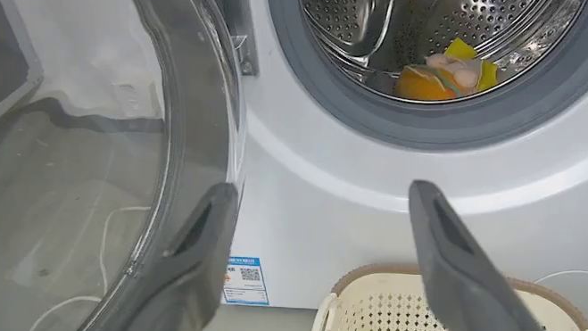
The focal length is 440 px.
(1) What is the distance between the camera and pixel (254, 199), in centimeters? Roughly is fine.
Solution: ~54cm
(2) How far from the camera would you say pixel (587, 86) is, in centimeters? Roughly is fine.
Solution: ~40cm
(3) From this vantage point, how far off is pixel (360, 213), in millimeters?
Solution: ~527mm
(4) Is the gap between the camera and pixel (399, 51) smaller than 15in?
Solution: nope
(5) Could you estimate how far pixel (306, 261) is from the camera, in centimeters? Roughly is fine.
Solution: ~60cm
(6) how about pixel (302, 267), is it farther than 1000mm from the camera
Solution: nope
